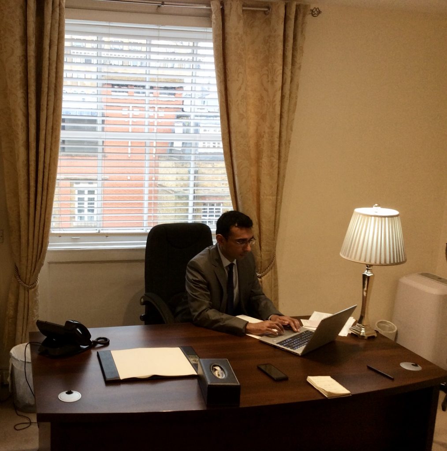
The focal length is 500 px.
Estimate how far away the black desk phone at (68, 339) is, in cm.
203.5
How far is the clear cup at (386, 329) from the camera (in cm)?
362.9
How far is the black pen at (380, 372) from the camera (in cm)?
207.8
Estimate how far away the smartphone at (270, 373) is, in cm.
197.2
